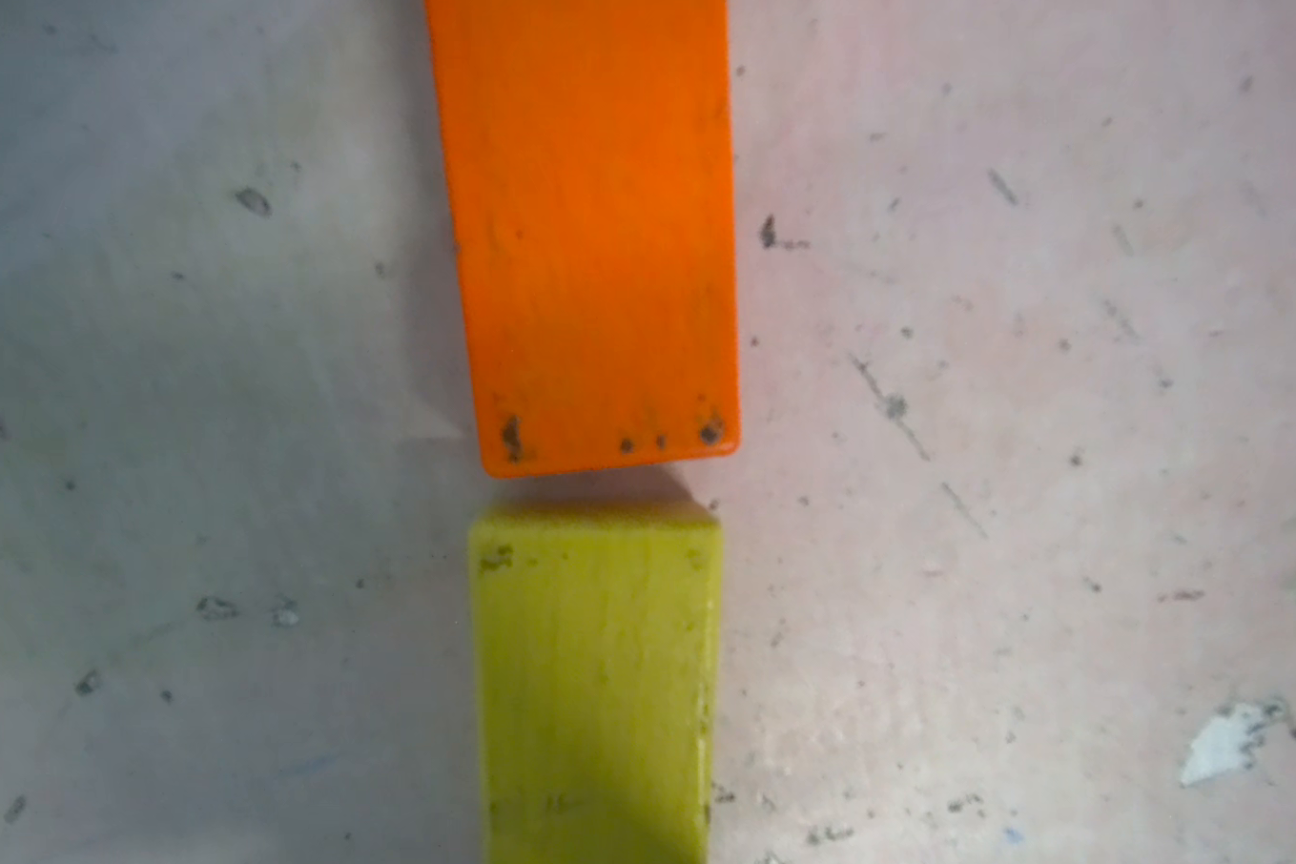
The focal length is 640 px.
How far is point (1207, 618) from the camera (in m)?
0.09
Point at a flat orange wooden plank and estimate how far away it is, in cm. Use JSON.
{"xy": [592, 197], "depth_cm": 6.4}
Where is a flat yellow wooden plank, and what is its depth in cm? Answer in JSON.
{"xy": [597, 693], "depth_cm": 7.3}
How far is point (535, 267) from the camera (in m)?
0.07
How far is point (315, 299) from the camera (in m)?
0.08
